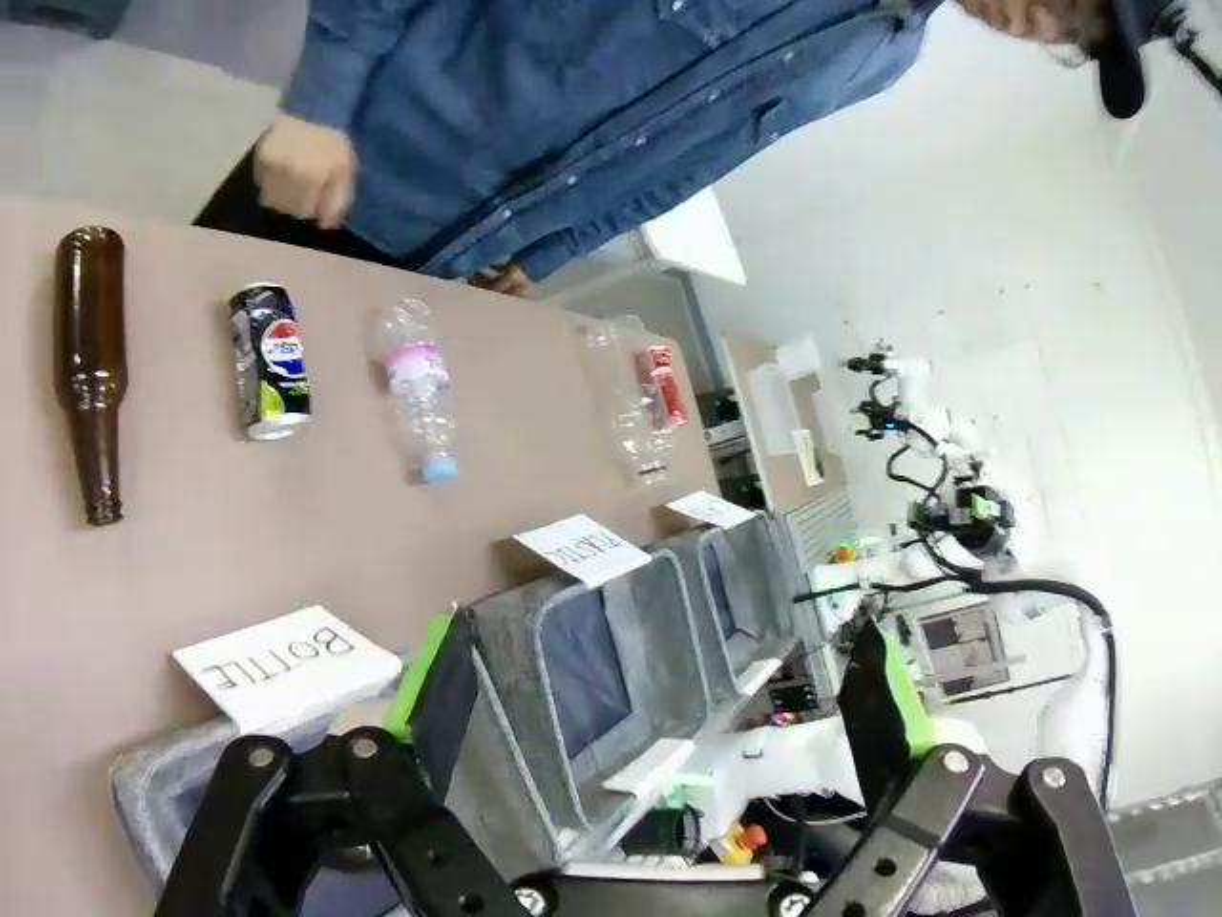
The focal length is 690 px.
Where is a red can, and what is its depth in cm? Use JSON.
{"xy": [655, 362], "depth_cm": 106.8}
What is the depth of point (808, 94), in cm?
57.6
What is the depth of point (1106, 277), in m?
2.644
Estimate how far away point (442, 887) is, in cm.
7.3
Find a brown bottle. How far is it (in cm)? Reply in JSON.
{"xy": [90, 352], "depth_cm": 33.8}
